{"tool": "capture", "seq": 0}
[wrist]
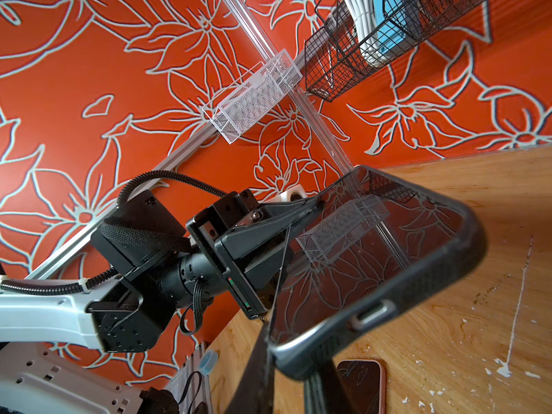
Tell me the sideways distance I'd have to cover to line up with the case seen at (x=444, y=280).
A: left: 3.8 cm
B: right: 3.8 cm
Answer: B
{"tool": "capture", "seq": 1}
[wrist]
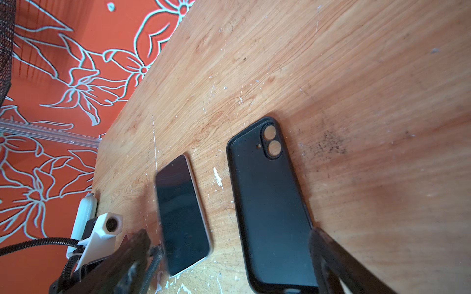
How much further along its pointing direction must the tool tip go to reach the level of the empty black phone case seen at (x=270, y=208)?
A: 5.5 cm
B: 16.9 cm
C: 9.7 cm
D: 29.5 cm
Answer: A
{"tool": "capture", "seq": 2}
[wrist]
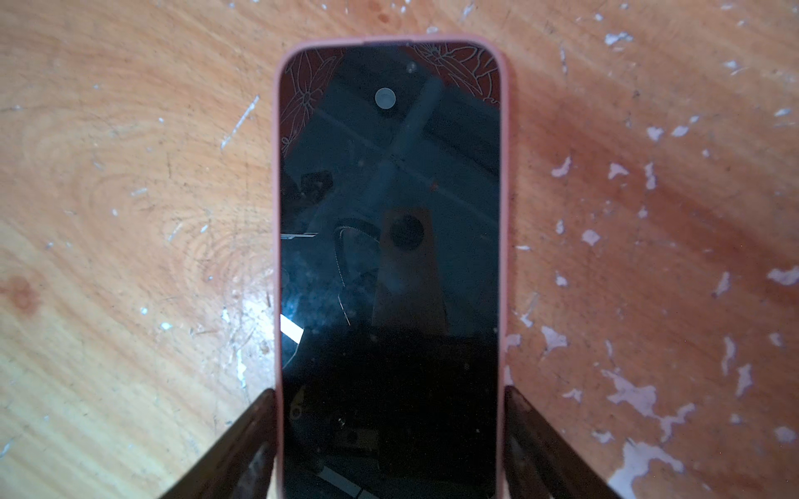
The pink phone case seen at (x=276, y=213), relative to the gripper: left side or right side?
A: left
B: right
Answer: A
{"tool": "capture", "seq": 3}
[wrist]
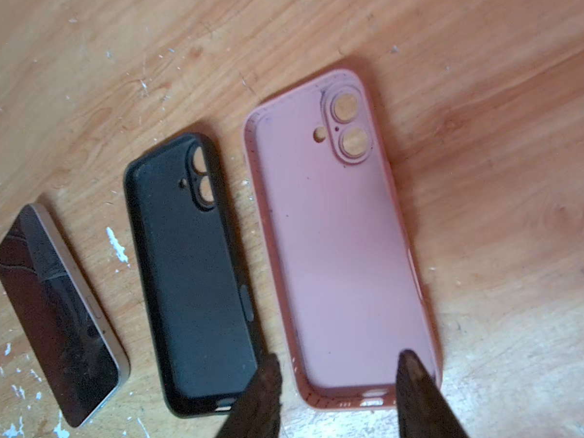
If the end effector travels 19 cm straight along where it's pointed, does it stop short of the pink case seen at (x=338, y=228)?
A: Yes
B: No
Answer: B
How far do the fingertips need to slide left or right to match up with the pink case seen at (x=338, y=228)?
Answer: Left: 0.3 cm.
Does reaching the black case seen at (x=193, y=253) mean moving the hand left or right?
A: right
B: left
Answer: B
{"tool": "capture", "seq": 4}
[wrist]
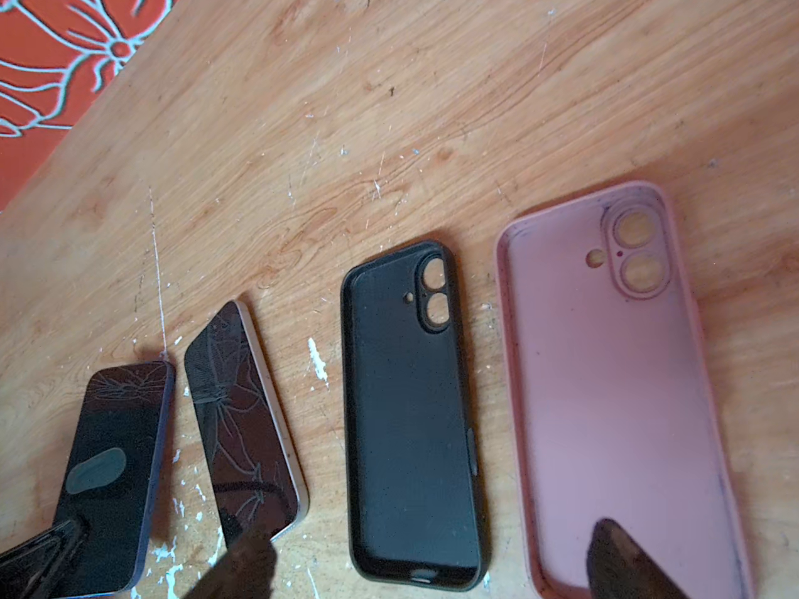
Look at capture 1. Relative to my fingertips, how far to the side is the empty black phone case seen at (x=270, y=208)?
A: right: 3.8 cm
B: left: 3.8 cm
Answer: A
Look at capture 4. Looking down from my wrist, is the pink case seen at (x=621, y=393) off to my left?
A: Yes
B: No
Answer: B
